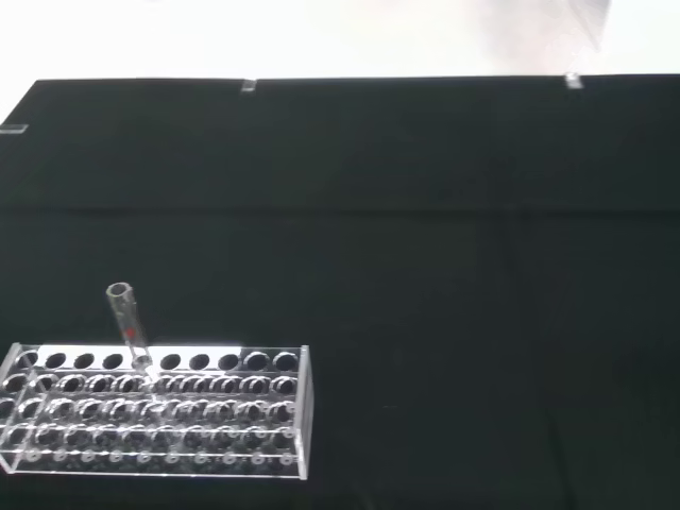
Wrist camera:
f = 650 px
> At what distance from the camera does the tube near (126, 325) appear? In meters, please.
0.502 m
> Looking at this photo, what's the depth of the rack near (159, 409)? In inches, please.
21.0 in
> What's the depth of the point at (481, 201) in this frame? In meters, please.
0.793 m
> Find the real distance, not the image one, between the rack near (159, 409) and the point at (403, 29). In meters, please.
0.768 m
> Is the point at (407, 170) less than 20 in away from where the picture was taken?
nope
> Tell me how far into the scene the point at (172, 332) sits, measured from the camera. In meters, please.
0.648 m
